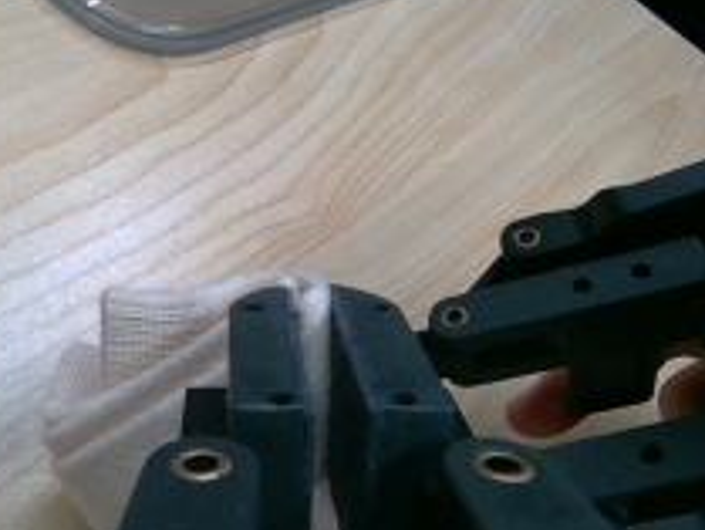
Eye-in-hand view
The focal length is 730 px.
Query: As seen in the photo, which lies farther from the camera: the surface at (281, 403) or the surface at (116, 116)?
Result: The surface at (116, 116).
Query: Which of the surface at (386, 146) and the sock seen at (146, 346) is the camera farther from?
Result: The surface at (386, 146).
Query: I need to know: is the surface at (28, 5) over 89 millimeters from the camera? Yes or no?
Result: Yes.
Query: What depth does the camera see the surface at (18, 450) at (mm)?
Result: 134 millimeters.
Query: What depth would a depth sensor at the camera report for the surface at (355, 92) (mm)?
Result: 268 millimeters.
